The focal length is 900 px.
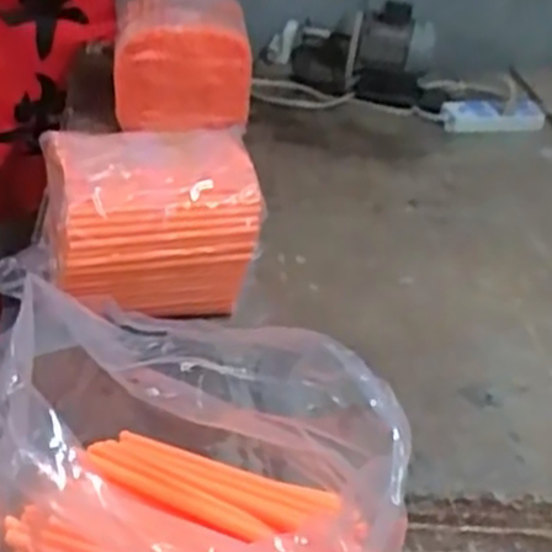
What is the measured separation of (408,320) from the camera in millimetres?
1077

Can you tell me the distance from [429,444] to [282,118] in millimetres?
759

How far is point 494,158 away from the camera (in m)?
1.448

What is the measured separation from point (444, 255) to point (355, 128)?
1.203ft

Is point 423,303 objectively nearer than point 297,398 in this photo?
No

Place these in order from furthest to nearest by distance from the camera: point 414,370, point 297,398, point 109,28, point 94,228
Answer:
point 109,28, point 414,370, point 94,228, point 297,398

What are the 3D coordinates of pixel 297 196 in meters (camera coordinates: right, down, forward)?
(0.029, -0.111, 1.296)

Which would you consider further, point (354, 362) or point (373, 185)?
point (373, 185)

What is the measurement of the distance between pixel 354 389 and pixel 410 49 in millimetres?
1187

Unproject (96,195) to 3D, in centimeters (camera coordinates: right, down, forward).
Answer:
(-17.9, -8.1, 89.4)

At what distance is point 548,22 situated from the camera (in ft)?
5.435

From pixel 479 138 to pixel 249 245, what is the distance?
2.180 feet

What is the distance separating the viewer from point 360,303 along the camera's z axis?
1.100 meters

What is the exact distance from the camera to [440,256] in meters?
1.217

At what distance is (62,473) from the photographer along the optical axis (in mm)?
523

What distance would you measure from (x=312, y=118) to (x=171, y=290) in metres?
0.635

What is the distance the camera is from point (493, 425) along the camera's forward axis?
931 millimetres

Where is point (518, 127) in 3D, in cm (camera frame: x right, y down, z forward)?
(38.6, -23.6, 152.4)

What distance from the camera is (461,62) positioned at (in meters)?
1.639

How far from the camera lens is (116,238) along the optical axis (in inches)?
35.67

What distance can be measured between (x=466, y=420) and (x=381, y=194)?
1.554 ft

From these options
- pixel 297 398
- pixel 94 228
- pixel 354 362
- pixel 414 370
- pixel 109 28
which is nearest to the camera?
pixel 354 362
